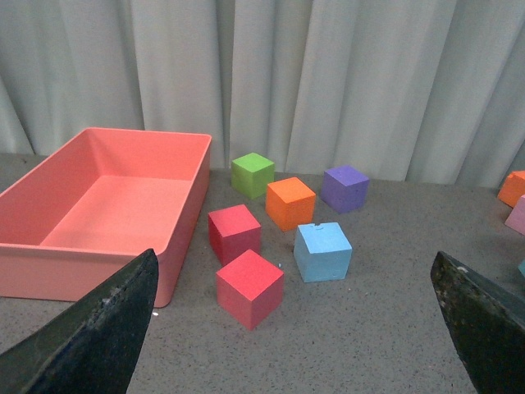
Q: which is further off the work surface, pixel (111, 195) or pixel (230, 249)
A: pixel (230, 249)
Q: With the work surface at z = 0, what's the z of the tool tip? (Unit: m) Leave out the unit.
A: 0.279
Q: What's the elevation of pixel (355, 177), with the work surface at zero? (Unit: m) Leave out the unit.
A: 0.064
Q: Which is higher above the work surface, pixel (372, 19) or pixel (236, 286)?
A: pixel (372, 19)
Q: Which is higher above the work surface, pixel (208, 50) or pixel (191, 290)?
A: pixel (208, 50)
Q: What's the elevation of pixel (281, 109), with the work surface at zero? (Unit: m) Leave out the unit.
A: 0.137
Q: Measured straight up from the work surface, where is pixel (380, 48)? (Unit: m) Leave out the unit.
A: 0.266
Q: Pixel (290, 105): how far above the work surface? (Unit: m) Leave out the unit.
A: 0.146
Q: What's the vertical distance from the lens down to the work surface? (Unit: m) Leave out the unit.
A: 0.351
